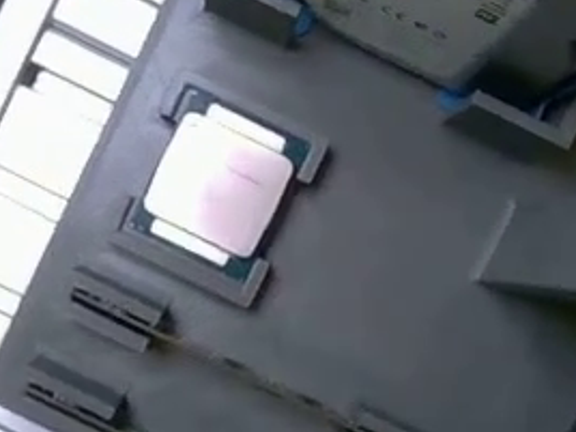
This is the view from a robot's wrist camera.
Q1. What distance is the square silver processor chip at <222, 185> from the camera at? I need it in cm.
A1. 29.1 cm or so.

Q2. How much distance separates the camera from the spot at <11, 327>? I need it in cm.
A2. Estimated at 29.8 cm.

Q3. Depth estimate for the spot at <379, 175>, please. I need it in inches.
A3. Approximately 12.2 in.

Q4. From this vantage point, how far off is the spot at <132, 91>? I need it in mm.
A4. Around 306 mm.

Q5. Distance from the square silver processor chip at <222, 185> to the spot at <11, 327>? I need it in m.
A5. It's about 0.093 m.

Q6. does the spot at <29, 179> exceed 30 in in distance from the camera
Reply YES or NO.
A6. NO.

